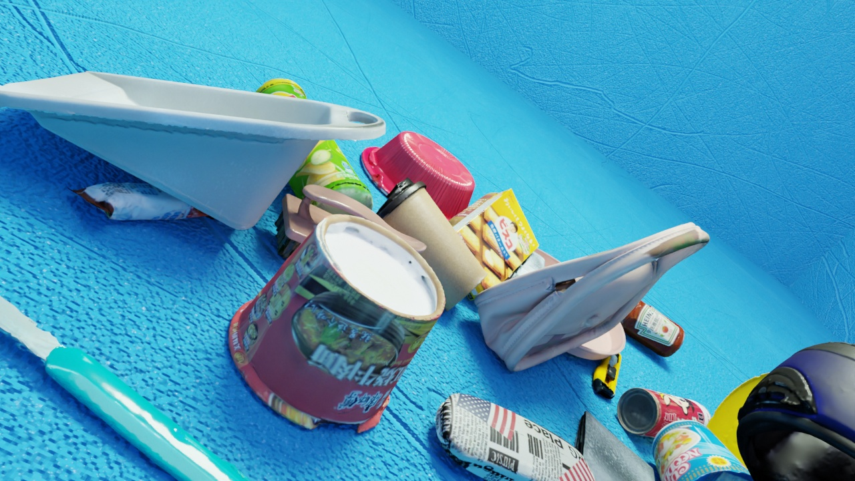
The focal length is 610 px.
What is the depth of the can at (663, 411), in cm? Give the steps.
Edge pixels: (618, 402), (707, 423)
True size across the line of sight ≈ 11.1 cm
Size in pixels = √((707 − 618)² + (423 − 402)²) = 91 px
Depth = focal length × true size ÷ size in pixels = 610 × 11.1 ÷ 91 = 74.4 cm
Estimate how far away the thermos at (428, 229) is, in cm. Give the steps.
Edge pixels: (393, 187), (469, 293)
True size across the line of sight ≈ 14.3 cm
Size in pixels = √((469 − 393)² + (293 − 187)²) = 130 px
Depth = focal length × true size ÷ size in pixels = 610 × 14.3 ÷ 130 = 67.1 cm
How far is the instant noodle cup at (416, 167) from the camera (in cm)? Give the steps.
Edge pixels: (364, 150), (472, 193)
True size across the line of sight ≈ 17.1 cm
Size in pixels = √((472 − 364)² + (193 − 150)²) = 116 px
Depth = focal length × true size ÷ size in pixels = 610 × 17.1 ÷ 116 = 89.9 cm
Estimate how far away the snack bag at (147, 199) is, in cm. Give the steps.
Edge pixels: (73, 190), (206, 215)
True size across the line of sight ≈ 10.7 cm
Size in pixels = √((206 − 73)² + (215 − 190)²) = 135 px
Depth = focal length × true size ÷ size in pixels = 610 × 10.7 ÷ 135 = 48.3 cm
